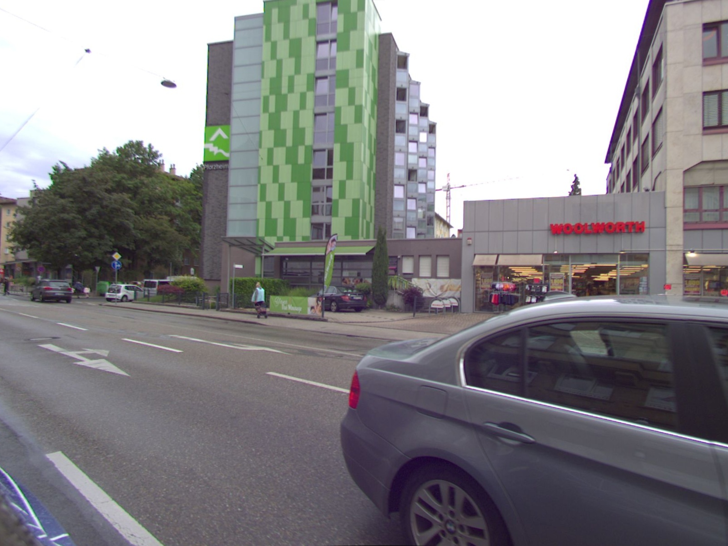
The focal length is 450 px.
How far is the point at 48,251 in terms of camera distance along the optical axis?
156 ft

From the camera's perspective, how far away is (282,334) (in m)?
14.7

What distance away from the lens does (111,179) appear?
5174 cm

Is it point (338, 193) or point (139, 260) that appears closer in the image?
point (338, 193)

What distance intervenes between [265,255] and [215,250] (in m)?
10.1

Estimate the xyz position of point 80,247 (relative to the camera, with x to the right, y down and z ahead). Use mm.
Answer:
(-29615, -2576, 48676)

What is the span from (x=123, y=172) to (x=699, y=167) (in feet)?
205

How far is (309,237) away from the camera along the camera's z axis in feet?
109

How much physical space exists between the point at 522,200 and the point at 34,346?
783 inches

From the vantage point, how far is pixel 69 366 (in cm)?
794

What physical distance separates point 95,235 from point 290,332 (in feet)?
138

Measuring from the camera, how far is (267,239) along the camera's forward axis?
34.0 metres

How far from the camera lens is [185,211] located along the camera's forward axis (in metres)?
65.3

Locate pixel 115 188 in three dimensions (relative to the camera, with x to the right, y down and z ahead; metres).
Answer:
(-30.93, -10.30, 57.83)

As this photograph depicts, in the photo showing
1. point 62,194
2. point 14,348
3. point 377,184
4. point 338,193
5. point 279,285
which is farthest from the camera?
point 62,194

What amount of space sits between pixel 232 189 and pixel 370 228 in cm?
1104

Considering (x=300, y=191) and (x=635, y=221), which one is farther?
(x=300, y=191)

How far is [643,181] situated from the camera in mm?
25629

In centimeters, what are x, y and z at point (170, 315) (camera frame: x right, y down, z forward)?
(-1037, 219, 2478)

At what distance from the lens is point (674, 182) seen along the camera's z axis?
19.5 m

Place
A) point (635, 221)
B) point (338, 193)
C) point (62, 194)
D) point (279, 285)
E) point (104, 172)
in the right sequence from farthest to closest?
point (104, 172), point (62, 194), point (338, 193), point (279, 285), point (635, 221)

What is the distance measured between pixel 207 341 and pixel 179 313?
15171 millimetres

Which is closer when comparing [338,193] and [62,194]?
[338,193]
